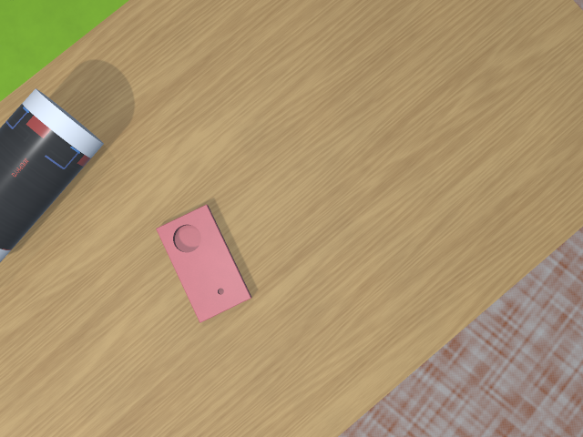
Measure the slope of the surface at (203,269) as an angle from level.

approx. 0 degrees

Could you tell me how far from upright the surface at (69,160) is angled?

approx. 26 degrees

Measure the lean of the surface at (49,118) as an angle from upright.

approx. 83 degrees

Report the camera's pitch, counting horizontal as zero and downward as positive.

approx. 85 degrees

